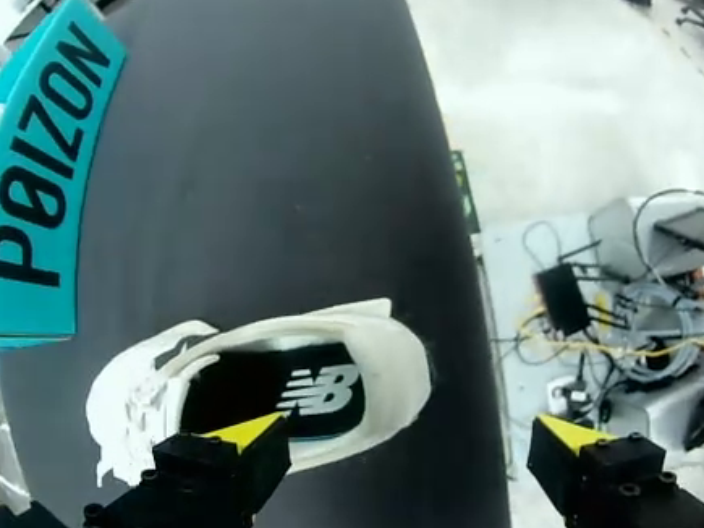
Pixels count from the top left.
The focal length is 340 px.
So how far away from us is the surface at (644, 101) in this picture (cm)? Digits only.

100.9

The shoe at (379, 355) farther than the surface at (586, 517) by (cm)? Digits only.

9.5

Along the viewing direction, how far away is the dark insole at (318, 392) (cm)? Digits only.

19.3

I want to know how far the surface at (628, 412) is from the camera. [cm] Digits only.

61.4

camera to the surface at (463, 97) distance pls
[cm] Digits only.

110.2

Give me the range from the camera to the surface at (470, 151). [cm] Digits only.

104.9

